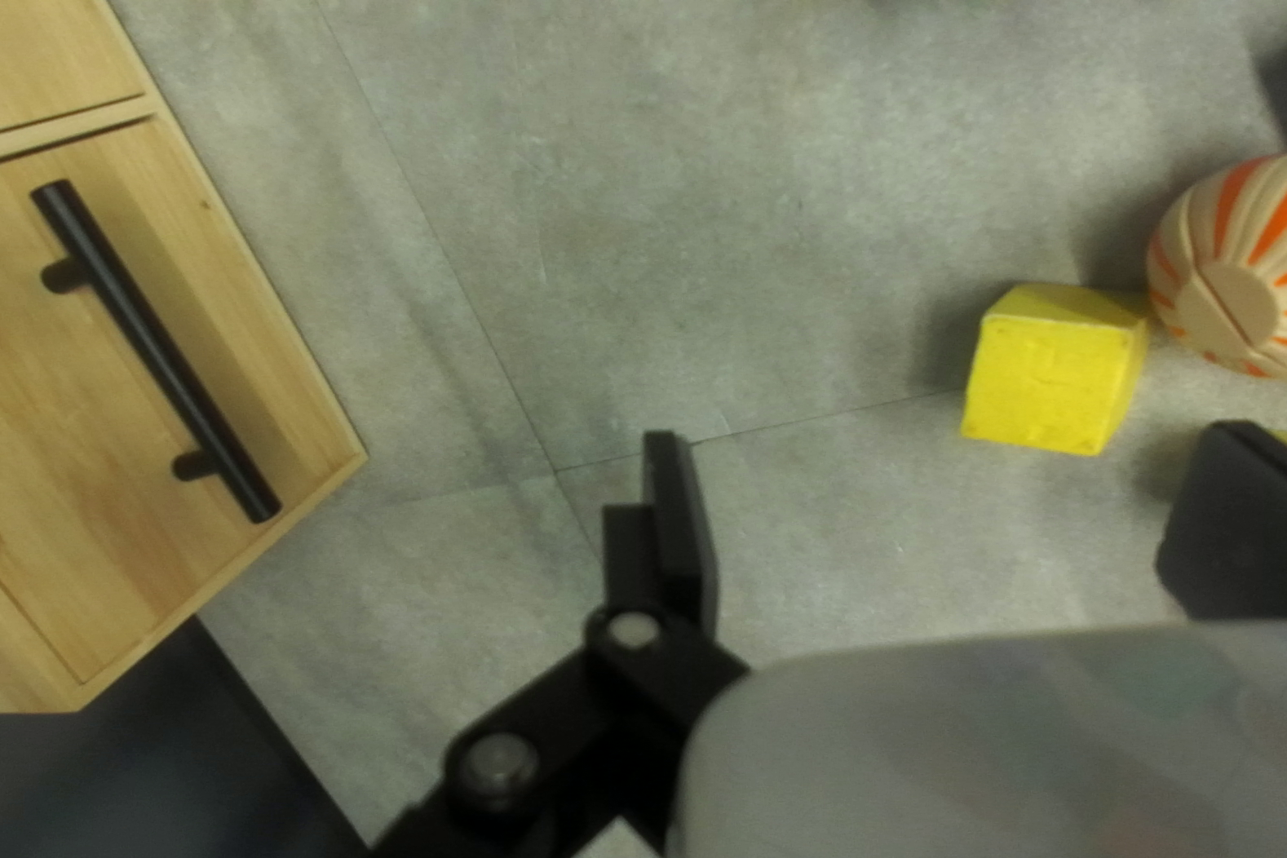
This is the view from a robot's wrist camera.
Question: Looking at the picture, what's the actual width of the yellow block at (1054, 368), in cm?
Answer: I'd estimate 4.3 centimetres.

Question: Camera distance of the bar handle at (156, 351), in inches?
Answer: The bar handle at (156, 351) sits about 11.3 inches away.

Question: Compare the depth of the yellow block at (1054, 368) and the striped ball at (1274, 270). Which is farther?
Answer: the yellow block

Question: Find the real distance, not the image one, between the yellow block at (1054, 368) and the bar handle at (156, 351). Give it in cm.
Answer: Looks like 27.4 centimetres.

